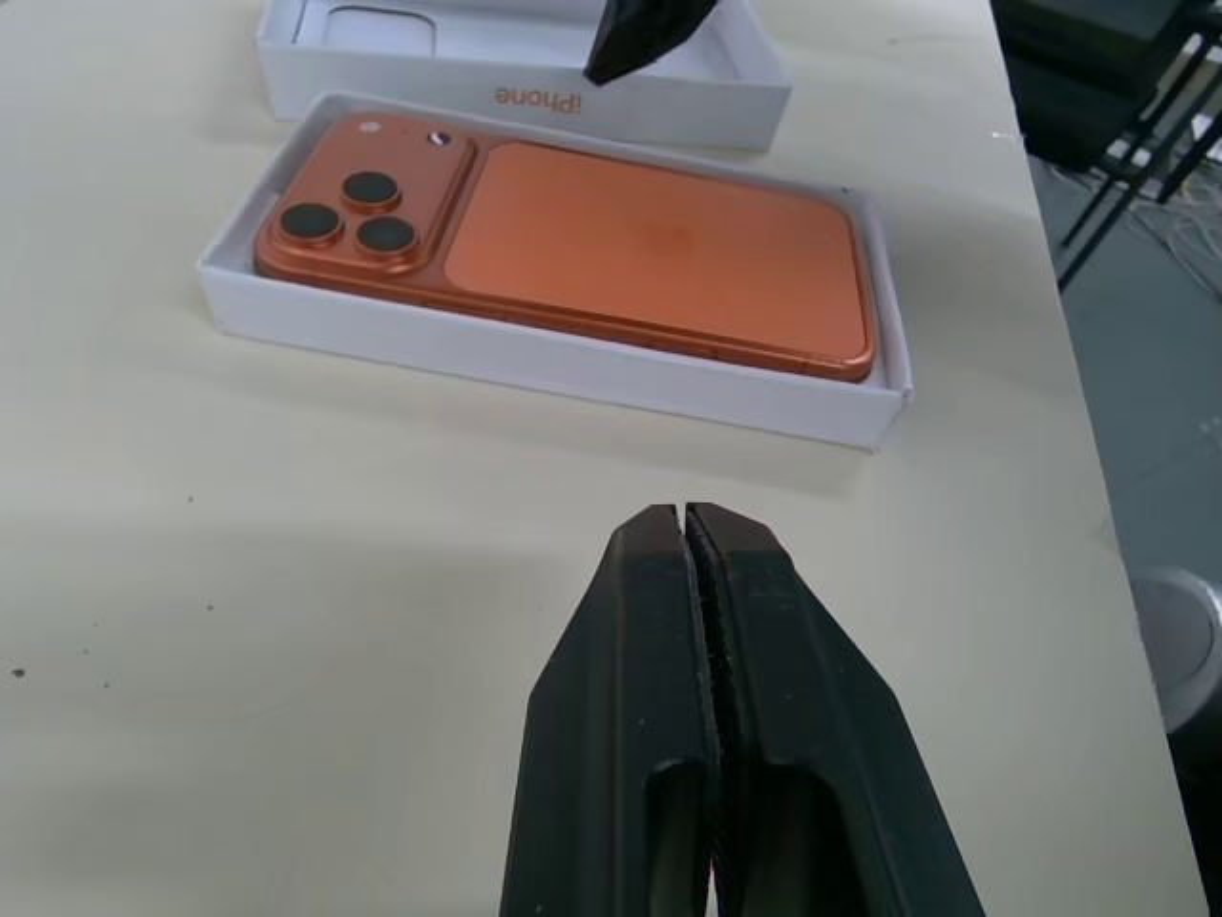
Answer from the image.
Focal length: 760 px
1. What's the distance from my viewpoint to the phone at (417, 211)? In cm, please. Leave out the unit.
19.3
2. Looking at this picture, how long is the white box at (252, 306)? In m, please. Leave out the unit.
0.173
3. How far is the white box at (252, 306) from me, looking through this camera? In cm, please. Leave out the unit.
18.4
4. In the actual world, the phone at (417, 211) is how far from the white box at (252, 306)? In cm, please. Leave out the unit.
4.7
